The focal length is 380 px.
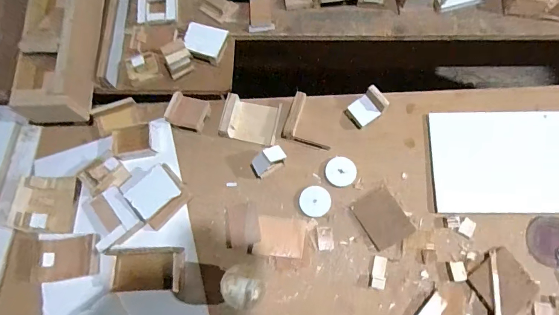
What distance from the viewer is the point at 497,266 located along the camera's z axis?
60.6 cm

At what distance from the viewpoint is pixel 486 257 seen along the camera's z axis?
61.9 cm

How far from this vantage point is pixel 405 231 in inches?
25.45

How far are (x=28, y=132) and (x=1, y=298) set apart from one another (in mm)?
296

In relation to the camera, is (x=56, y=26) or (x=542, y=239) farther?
(x=56, y=26)

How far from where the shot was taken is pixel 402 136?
0.708 metres

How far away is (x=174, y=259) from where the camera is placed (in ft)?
2.058

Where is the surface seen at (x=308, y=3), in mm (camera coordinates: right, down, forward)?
(62, -322, 784)

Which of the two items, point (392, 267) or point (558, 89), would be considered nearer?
point (392, 267)

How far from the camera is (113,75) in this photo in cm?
74.0

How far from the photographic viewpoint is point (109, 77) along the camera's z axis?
0.736m

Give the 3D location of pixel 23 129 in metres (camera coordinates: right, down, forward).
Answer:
(-0.486, -0.054, 0.733)

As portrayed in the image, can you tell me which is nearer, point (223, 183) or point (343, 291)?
point (343, 291)

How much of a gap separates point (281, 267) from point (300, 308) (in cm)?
7.3

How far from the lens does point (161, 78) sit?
746 millimetres

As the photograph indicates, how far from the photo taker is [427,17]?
0.763m

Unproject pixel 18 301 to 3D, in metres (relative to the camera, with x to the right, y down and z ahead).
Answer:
(-0.437, 0.240, 0.650)

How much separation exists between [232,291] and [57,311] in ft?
0.991

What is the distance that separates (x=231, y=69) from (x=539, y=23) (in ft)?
2.063

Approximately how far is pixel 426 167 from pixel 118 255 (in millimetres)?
556

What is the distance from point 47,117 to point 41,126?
20mm
